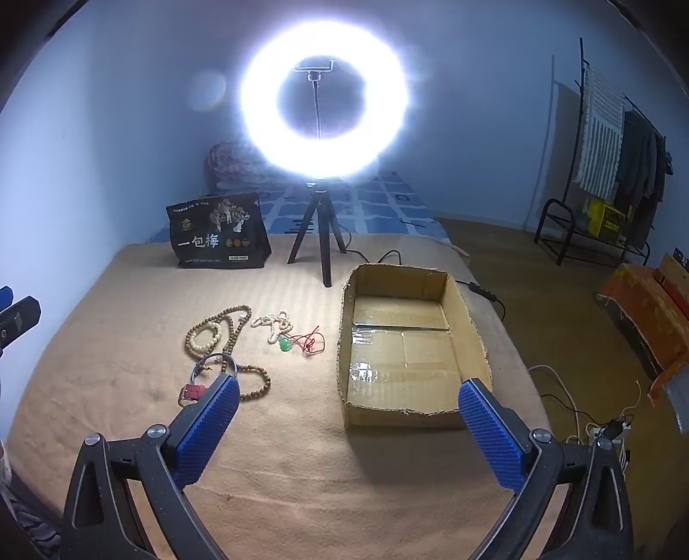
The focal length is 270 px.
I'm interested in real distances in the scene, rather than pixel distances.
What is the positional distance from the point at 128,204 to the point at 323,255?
697 mm

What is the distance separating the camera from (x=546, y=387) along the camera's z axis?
648mm

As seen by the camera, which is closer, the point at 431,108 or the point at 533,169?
the point at 431,108

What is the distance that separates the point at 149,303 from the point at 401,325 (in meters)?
0.49

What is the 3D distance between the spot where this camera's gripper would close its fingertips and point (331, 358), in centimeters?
23.9

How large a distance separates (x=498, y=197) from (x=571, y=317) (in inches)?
43.92

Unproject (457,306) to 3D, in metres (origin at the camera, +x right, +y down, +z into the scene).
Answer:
(0.171, 0.011, 0.383)

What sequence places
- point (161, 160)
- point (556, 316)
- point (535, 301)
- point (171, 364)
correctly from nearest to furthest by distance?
point (171, 364), point (161, 160), point (556, 316), point (535, 301)

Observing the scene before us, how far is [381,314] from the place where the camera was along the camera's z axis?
425 mm

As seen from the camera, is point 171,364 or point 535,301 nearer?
point 171,364

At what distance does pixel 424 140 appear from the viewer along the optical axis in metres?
1.45

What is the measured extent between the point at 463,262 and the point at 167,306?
667mm

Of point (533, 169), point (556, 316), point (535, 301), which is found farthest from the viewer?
point (533, 169)

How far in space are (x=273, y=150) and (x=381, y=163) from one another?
1.38 meters

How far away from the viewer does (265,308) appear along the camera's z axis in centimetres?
44.3

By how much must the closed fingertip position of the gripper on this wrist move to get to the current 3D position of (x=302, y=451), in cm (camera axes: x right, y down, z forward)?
(-4.9, 13.1, 12.6)

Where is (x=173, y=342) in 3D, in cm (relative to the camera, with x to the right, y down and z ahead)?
(-28.5, 7.2, 36.5)

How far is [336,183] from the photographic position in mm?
1169

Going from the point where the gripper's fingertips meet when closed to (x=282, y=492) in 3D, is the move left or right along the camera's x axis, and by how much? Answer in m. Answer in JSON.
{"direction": "left", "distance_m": 0.067}

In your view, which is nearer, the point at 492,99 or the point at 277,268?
the point at 277,268

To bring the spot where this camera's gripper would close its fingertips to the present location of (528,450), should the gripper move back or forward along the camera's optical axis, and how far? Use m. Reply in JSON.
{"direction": "back", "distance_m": 0.074}

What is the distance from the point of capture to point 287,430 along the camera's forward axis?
0.901ft

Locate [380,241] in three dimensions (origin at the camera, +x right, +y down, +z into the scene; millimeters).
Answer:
(85, -145, 655)

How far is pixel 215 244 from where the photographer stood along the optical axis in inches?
20.61

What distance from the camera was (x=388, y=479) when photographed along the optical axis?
231 millimetres

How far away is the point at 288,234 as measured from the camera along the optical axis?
673mm

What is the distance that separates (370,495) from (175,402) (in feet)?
0.89
